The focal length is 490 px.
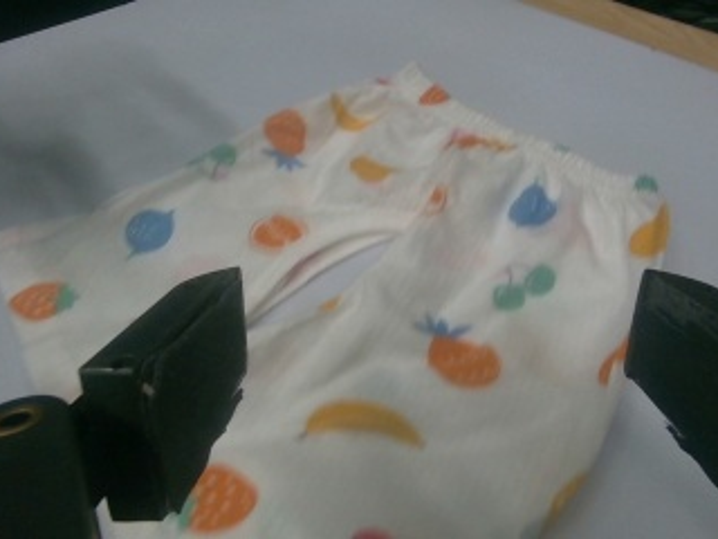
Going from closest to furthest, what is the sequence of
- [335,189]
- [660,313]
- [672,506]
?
[660,313], [672,506], [335,189]

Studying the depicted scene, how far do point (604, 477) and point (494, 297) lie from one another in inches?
3.27

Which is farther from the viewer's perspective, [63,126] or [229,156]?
[63,126]

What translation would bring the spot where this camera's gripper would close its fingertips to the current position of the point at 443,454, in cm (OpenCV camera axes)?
(1.6, 6.2, 6.8)

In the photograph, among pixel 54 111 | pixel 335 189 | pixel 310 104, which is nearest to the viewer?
pixel 335 189

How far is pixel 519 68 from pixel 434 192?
0.508 feet

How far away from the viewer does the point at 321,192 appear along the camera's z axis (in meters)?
0.278

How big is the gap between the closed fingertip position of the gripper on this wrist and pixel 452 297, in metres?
0.110

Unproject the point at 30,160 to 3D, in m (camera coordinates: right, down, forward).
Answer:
(-0.211, -0.070, 0.325)

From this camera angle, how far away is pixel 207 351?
0.257 ft

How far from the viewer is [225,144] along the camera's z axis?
1.015ft

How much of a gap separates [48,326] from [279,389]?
0.120 metres

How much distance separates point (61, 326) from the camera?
237mm

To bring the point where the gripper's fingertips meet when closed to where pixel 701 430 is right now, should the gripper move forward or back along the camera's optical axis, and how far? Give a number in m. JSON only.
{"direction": "back", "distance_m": 0.039}

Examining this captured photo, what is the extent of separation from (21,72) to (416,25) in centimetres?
32.0

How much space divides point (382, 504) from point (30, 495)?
14.0 cm

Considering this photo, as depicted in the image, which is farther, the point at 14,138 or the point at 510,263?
the point at 14,138

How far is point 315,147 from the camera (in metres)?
0.303

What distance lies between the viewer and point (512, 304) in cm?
21.6

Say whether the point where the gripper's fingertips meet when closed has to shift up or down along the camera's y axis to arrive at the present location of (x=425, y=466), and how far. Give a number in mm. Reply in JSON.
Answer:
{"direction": "down", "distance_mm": 66}

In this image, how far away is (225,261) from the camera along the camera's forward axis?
0.248 meters

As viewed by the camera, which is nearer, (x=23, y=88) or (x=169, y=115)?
(x=169, y=115)

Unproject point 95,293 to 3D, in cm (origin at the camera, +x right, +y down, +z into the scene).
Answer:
(-12.9, 1.2, 24.7)

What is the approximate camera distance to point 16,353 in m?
0.230

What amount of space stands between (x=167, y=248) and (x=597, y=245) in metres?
0.218

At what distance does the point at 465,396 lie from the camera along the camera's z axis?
0.631 ft

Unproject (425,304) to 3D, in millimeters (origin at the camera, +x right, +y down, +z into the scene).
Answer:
(30, 15, 215)
